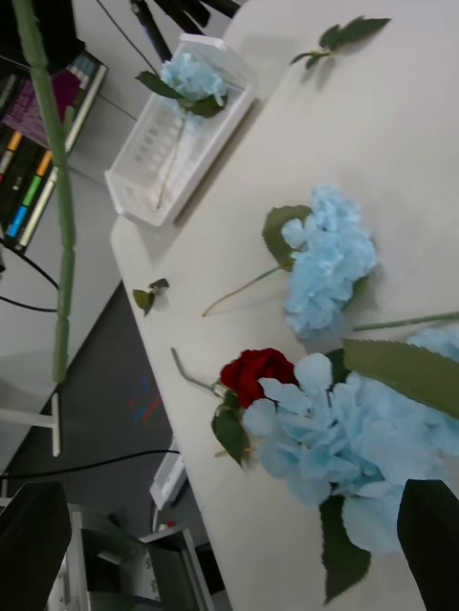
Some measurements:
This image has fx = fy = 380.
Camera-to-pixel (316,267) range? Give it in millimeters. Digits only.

377

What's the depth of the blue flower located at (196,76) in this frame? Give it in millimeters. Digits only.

743

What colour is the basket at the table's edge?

White.

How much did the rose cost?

Can't tell from the photo.

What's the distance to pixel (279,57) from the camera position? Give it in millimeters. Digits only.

716

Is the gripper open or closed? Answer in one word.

Open

